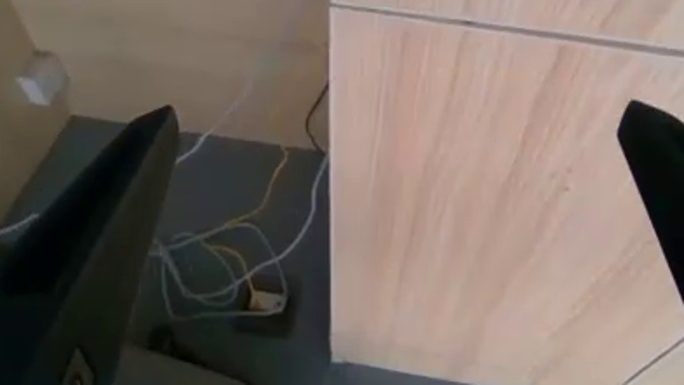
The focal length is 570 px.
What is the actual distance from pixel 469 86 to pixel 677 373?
27.63 inches

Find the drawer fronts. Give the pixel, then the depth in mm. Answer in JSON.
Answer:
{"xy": [590, 183], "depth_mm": 525}

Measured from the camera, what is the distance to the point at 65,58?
4.064 ft

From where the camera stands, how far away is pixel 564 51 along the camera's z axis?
1.302 ft

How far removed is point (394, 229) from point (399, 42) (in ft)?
0.956

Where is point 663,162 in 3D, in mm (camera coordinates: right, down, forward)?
(62, -6, 108)

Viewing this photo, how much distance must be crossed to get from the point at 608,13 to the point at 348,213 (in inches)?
14.23

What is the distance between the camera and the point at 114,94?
1317 mm

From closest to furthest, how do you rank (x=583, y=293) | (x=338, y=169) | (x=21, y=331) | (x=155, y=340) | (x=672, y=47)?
(x=21, y=331) → (x=672, y=47) → (x=338, y=169) → (x=583, y=293) → (x=155, y=340)

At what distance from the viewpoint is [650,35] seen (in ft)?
1.228

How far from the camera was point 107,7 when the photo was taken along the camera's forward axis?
3.563 ft

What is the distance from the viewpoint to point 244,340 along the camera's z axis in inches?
43.36

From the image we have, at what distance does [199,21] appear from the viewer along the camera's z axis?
1.077 m

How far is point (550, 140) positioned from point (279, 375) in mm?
758

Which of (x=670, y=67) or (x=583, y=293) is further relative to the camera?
(x=583, y=293)

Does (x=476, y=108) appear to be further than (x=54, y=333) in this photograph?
Yes

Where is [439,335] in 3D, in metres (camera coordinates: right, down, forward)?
(0.154, 0.224, 0.915)

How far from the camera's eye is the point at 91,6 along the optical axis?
108.9 cm
